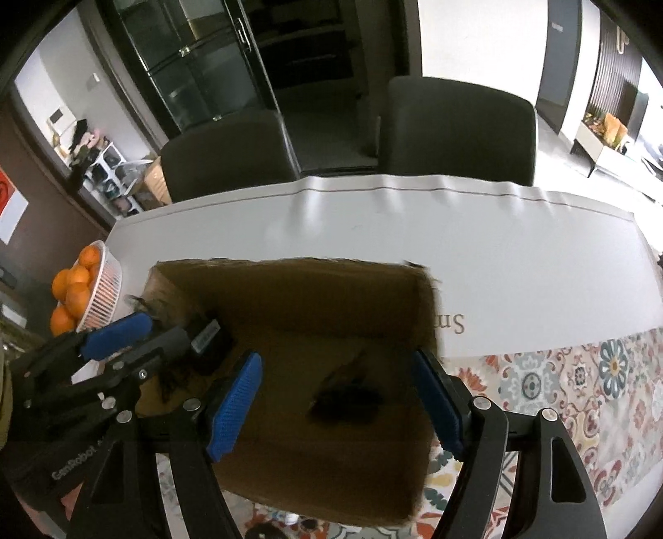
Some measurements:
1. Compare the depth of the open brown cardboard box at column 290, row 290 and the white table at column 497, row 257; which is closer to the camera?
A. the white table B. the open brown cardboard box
B
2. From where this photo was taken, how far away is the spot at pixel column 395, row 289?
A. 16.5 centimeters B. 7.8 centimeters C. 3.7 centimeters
A
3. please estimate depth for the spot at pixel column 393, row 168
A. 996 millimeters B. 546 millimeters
B
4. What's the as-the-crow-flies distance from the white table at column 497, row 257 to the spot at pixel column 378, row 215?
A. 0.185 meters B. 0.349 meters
A
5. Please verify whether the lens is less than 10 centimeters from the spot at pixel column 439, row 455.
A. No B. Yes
A
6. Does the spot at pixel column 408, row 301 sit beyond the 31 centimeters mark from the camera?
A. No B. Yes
A
